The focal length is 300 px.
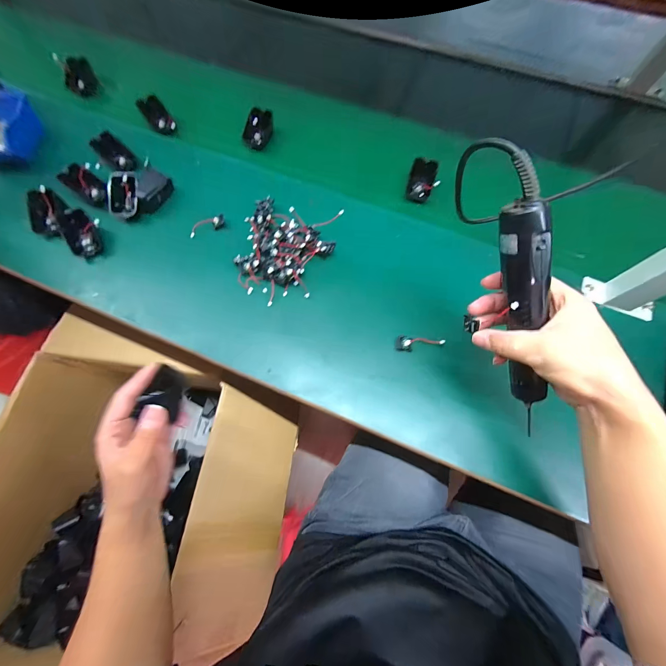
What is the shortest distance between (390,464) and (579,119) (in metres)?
0.89

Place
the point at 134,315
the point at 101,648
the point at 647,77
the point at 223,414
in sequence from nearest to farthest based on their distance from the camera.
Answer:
the point at 101,648 < the point at 134,315 < the point at 223,414 < the point at 647,77

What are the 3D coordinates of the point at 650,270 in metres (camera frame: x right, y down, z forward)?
(0.413, -0.082, 0.384)

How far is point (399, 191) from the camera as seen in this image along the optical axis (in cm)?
55.0

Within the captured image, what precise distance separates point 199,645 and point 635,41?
4.473ft

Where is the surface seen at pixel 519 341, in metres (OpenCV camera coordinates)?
(0.175, 0.008, 0.277)

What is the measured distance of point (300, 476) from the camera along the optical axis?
89.6 cm

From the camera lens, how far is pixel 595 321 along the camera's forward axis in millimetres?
263

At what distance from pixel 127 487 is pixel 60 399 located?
16.46 inches

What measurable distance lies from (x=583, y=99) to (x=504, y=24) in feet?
0.96

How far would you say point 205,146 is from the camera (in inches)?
21.37

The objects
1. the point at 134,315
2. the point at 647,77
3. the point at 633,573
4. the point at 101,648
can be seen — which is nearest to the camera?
the point at 633,573

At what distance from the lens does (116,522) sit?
0.976ft

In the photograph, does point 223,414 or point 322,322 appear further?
point 223,414

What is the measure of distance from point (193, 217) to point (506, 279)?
0.47 m

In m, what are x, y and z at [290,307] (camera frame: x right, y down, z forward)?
(-0.063, -0.038, 0.444)

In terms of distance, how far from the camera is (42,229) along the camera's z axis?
18.34 inches

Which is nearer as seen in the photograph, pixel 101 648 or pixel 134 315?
pixel 101 648

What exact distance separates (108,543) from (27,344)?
65.3 cm

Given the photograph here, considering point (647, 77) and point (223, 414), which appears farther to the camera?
point (647, 77)

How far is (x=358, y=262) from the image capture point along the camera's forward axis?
55.3 cm

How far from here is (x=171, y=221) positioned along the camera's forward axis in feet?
1.61

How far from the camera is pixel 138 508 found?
304 millimetres
